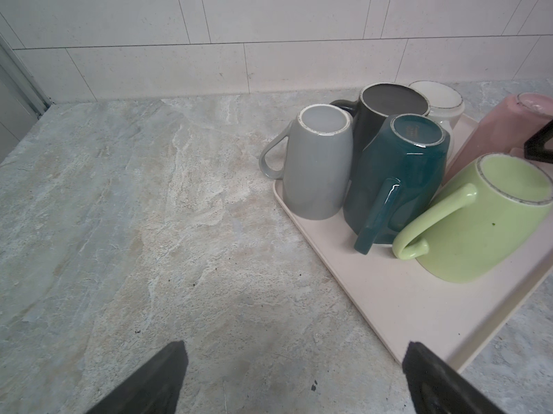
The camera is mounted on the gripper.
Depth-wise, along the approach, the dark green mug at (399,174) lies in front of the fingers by 13.5 centimetres.
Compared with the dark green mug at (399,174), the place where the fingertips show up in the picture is lower.
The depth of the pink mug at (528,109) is 22.1 centimetres.
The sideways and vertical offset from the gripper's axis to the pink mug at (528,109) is 22.6 centimetres right and 7.8 centimetres up.
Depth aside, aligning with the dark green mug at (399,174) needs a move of 9.4 centimetres right and 3.1 centimetres up.
